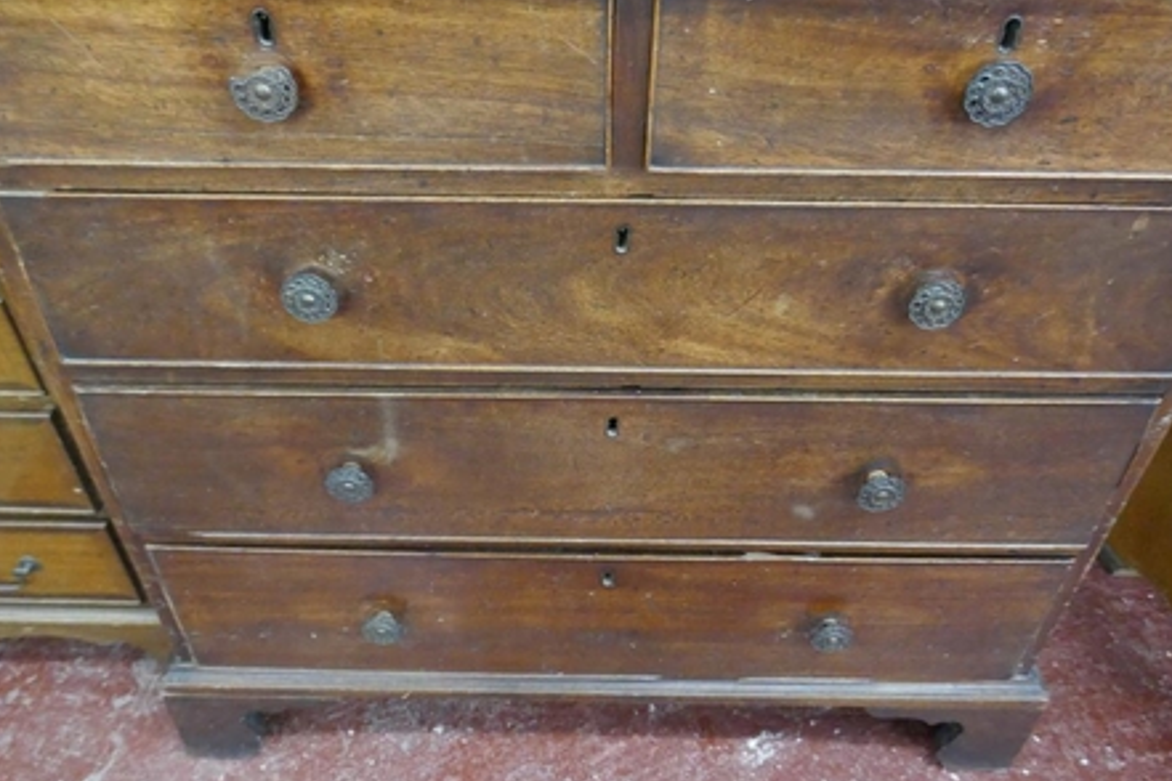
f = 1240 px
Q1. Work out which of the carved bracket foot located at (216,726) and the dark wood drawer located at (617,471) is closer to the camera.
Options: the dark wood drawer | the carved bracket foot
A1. the dark wood drawer

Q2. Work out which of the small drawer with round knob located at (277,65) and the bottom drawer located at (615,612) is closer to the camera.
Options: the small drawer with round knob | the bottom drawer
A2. the small drawer with round knob

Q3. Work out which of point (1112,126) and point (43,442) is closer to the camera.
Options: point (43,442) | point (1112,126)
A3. point (1112,126)

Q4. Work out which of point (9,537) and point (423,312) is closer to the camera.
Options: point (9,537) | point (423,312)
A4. point (423,312)

